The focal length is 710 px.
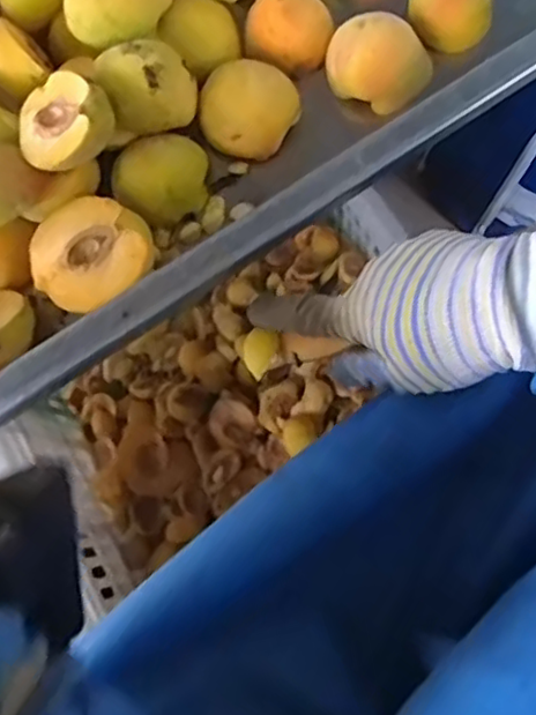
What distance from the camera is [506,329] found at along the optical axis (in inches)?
12.64

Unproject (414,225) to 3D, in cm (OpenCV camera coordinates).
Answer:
(17.7, -16.1, 83.5)

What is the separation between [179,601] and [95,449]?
33.7cm

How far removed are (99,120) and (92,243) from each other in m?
0.071

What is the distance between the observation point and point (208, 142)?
1.515 feet

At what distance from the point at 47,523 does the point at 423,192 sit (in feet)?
2.051

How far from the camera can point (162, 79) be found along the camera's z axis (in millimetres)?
425

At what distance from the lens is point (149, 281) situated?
40.5 centimetres

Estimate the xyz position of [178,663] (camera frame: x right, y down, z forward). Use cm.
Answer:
(-3.9, 14.3, 38.5)

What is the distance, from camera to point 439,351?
34.2 cm

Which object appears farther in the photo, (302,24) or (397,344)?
(302,24)

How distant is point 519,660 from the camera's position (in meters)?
0.279

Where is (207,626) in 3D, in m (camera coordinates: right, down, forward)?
(-0.026, 0.129, 0.392)

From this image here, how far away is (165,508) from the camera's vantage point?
2.158 ft

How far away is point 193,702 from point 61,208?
271 mm

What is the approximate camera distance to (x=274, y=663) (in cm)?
39.6

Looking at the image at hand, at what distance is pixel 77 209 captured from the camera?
1.416ft

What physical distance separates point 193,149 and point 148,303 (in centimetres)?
11.7

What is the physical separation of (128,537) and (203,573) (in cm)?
28.9
